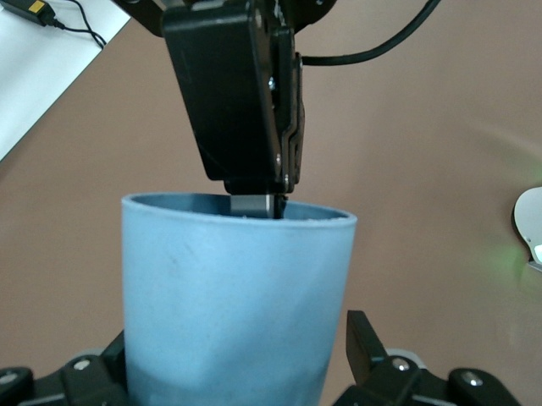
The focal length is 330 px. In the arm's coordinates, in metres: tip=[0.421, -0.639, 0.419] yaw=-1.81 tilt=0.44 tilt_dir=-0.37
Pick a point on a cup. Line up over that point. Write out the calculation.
Cup: at (229, 305)
Spot straight below the gripper: (253, 330)
Gap right in the picture ≈ -0.006 m
Gap up in the picture ≈ 0.008 m
Picture right, in the arm's axes = (cos(yaw), sin(yaw)) = (cos(-1.81), sin(-1.81)) = (-0.237, -0.972)
Picture up, in the arm's axes = (-sin(yaw), cos(yaw)) = (0.972, -0.237)
Move = gap right × picture right + gap up × picture up = -0.006 × (-0.237, -0.972) + 0.008 × (0.972, -0.237) = (0.009, 0.004) m
Goal = tip + move = (0.421, -0.639) + (0.009, 0.004) = (0.430, -0.635) m
Distance to move = √(0.009² + 0.004²) = 0.010 m
Already lined up (within 0.02 m)? 0.010 < 0.02, so yes
